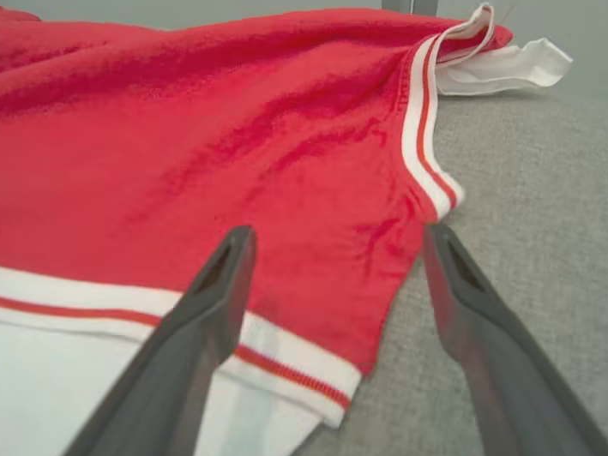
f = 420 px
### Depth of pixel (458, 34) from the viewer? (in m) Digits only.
0.223

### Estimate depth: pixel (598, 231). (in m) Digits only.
0.162

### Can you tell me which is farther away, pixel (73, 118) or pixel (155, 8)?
pixel (155, 8)

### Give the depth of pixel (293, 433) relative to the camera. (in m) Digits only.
0.119

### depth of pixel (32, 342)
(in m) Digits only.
0.142

